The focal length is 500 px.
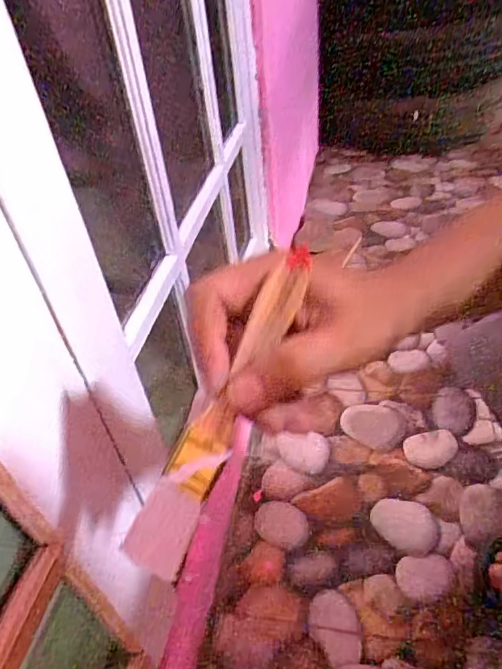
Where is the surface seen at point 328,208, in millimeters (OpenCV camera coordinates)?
(207, -337, 1346)

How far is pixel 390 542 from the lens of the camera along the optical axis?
707 millimetres

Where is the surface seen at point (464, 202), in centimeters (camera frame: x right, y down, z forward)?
(58.6, -36.1, 137.7)

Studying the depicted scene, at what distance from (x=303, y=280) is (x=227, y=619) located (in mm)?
571

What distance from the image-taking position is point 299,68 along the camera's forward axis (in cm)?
93.4

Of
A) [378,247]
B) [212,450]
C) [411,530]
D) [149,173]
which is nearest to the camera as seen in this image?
[212,450]

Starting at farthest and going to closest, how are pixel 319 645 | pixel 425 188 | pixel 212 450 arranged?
1. pixel 425 188
2. pixel 319 645
3. pixel 212 450

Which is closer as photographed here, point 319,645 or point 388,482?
point 319,645

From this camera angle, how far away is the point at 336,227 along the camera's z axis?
4.087 feet

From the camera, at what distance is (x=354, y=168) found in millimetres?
1443

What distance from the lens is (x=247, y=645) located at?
2.051ft

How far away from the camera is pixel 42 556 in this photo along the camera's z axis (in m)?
0.291

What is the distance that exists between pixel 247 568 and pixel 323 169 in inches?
42.77

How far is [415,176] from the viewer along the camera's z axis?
1418mm

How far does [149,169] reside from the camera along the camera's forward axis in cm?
45.8

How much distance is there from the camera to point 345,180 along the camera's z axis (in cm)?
144.7

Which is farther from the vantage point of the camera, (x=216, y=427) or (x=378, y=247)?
(x=378, y=247)

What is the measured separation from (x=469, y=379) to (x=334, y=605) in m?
0.353

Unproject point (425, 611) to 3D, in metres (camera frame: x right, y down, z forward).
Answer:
(0.220, 0.348, 0.632)

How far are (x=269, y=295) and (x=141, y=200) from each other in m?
0.281

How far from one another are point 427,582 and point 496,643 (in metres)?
0.096

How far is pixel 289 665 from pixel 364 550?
177 millimetres

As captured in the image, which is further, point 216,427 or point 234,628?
point 234,628
